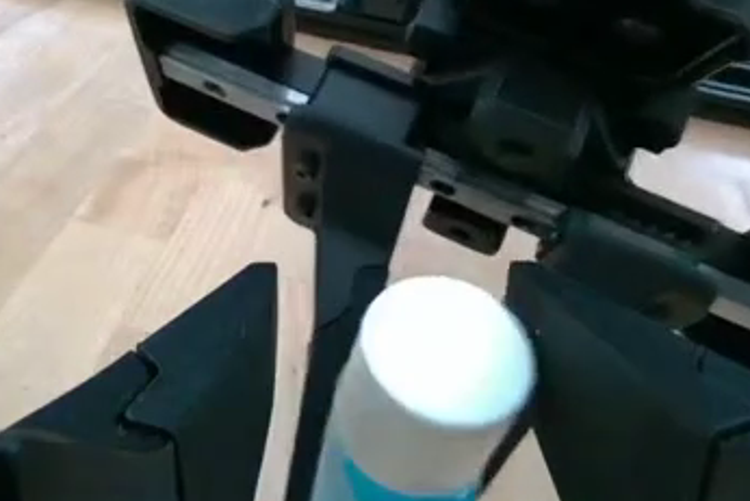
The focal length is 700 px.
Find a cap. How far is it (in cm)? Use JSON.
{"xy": [447, 352], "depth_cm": 8.3}
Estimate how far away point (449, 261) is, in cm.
33.3
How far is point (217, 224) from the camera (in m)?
0.330
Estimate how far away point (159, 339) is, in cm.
7.8
